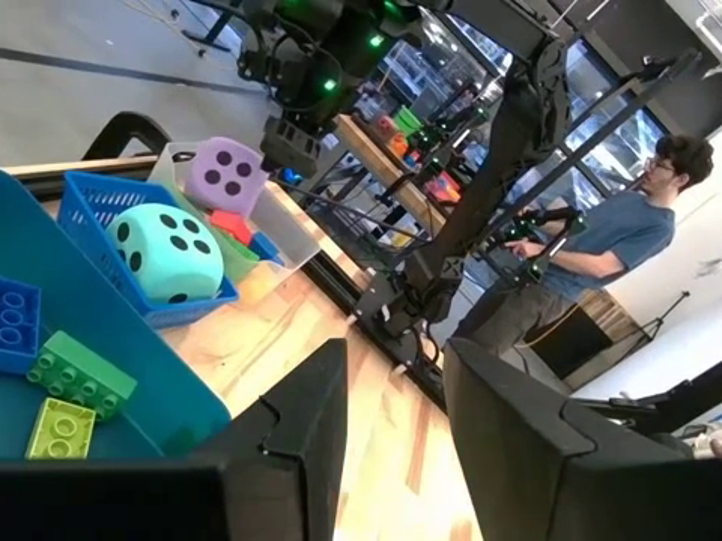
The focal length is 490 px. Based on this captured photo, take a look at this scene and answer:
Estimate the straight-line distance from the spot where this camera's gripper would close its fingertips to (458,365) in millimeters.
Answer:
17

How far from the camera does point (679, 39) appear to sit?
12.396ft

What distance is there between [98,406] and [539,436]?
34.1 centimetres

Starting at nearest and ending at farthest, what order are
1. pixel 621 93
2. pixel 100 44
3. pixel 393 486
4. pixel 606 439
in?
pixel 606 439 → pixel 393 486 → pixel 621 93 → pixel 100 44

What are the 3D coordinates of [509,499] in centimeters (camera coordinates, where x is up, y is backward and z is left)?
(-3.5, -7.4, -2.3)

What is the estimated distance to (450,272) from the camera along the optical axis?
689 mm

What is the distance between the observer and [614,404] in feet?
2.289

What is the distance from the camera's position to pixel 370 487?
1.670 feet

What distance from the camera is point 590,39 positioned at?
4.031 metres

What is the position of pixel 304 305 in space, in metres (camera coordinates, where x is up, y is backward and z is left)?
(-0.049, -0.673, 0.078)

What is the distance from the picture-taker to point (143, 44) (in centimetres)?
321.2

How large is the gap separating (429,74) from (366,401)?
12.427 ft

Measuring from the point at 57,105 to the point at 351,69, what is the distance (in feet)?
7.021

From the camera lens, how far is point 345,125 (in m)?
1.920

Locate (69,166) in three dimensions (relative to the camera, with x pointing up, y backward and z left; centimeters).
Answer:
(10.7, -49.7, 30.0)

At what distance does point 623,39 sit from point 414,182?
3.084 metres

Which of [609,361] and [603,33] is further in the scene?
[609,361]

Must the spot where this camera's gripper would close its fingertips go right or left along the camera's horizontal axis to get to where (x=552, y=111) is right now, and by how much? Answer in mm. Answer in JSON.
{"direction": "right", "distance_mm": 202}

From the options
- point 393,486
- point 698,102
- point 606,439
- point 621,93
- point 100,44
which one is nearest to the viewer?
point 606,439

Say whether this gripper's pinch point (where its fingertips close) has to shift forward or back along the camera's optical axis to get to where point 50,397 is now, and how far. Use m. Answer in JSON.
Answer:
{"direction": "forward", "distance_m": 0.213}

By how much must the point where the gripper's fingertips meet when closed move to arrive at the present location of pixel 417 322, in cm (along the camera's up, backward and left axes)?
(-6.0, -64.1, -7.7)

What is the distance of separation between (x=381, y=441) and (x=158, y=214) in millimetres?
361

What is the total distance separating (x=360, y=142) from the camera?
1.928 m

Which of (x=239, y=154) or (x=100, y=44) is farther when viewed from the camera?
(x=100, y=44)

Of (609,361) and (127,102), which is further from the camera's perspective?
(609,361)

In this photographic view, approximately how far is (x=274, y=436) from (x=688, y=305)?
4.662 meters

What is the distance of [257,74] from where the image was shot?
0.448 metres
